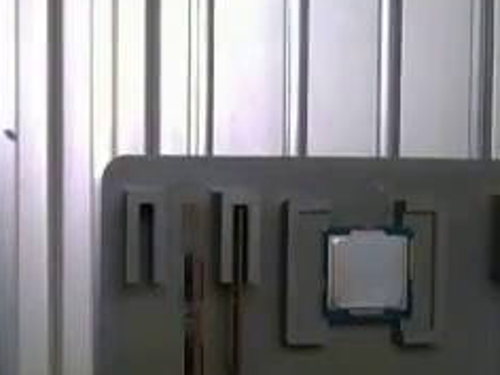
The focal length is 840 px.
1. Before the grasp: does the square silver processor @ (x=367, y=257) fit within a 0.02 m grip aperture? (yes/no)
no
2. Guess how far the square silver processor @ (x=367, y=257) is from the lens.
about 328 mm
